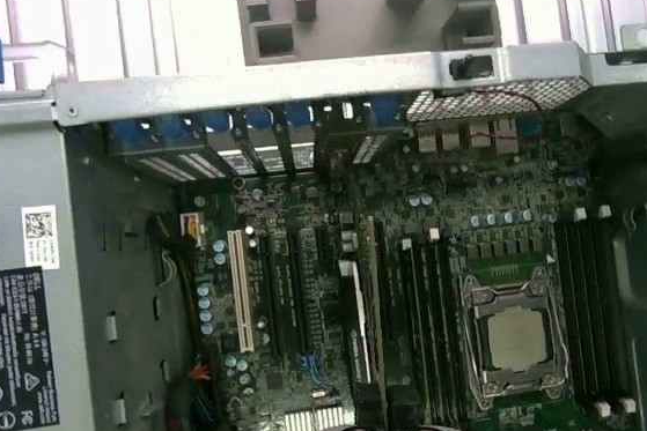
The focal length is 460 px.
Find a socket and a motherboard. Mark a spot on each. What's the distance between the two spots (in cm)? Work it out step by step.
Socket: at (513, 340), depth ≈ 34.5 cm
Motherboard: at (495, 206), depth ≈ 35.5 cm
Offset in the image plane ≈ 10.2 cm
Depth offset = 35.5 - 34.5 = 1.0 cm
Total distance = √(offset in the image plane² + depth offset²) = √(10.2² + 1.0²) = 10.2 cm
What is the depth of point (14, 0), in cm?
34.3
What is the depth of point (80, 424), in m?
0.184
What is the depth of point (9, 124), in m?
0.182
